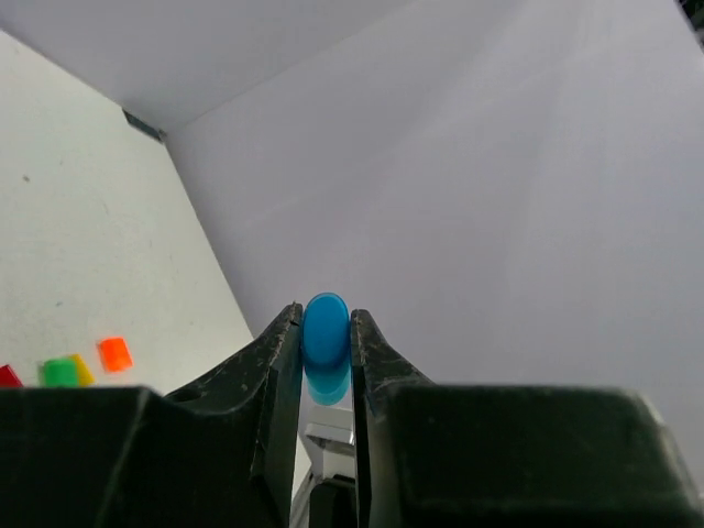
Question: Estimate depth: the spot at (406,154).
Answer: Approx. 81.1 cm

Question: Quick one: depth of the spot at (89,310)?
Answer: Approx. 43.1 cm

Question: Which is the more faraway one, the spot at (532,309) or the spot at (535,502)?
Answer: The spot at (532,309)

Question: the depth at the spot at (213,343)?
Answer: Approx. 64.6 cm

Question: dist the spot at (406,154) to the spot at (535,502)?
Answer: Approx. 82.1 cm

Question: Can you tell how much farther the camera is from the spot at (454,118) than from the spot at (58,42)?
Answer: Approx. 23.5 cm

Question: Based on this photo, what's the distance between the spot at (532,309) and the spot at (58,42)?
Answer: Approx. 83.7 cm

